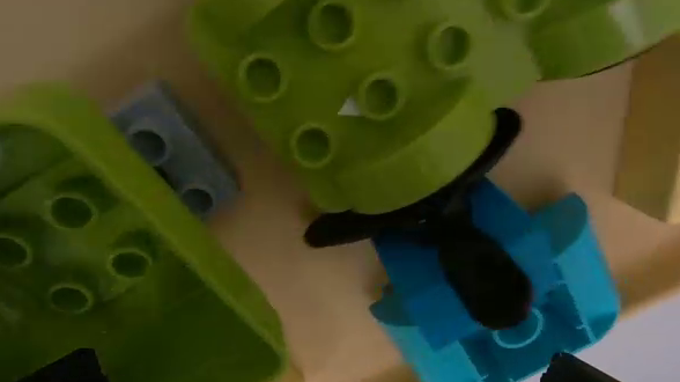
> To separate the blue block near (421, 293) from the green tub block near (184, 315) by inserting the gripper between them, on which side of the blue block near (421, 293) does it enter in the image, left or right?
left
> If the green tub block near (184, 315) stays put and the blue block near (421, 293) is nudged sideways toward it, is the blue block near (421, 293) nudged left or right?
left
